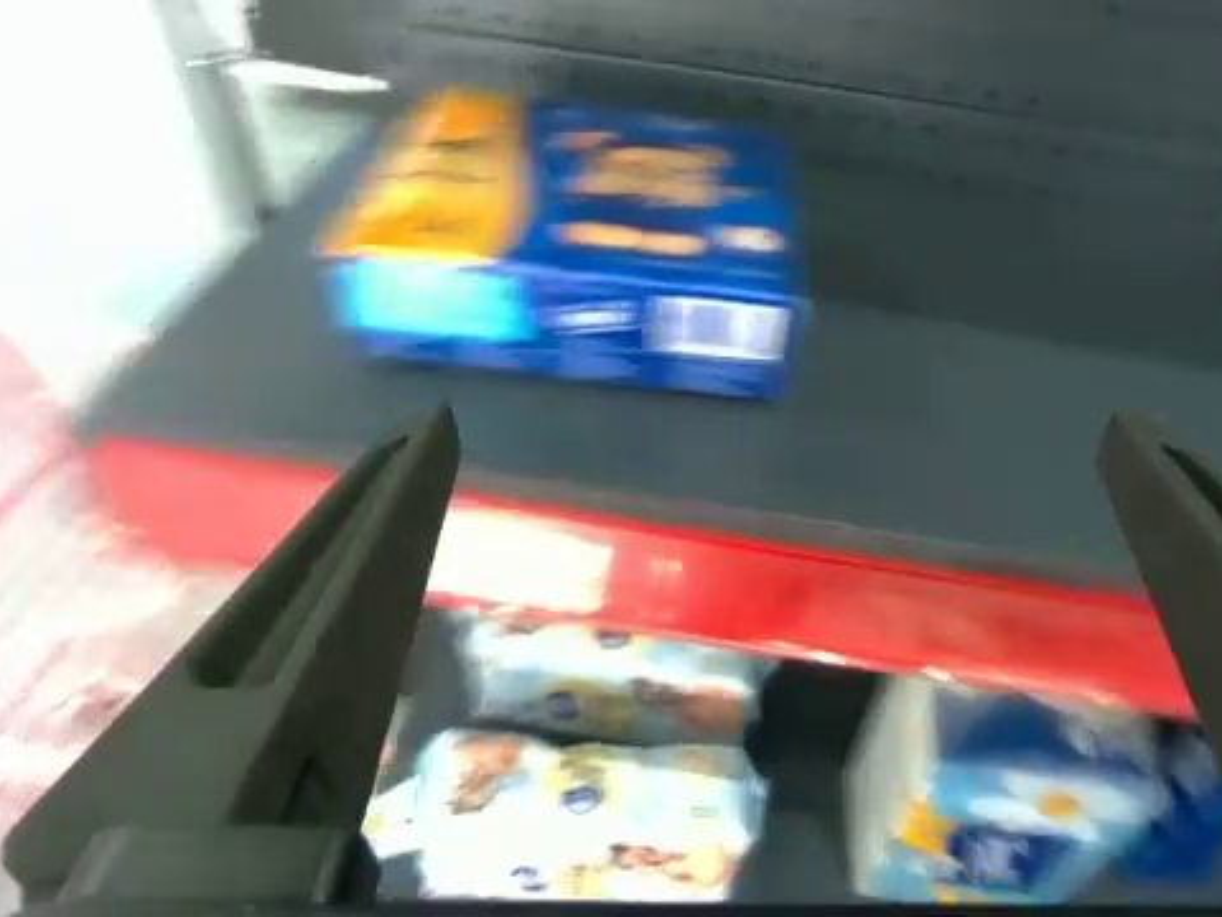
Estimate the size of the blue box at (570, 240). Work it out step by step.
Actual size ≈ 16.2 cm
Edges: (344, 213), (799, 268)
Size in the image = sqrt((799 - 344)^2 + (268 - 213)^2) = 458 px
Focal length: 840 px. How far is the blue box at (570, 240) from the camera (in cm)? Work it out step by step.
Depth = focal length * actual size / size in the image = 840 * 16.2 / 458 = 29.7 cm
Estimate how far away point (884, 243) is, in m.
0.429
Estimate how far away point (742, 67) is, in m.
0.460
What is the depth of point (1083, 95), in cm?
45.0
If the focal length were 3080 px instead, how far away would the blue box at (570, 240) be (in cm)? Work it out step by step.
Depth = focal length * actual size / size in the image = 3080 * 16.2 / 458 = 108.9 cm
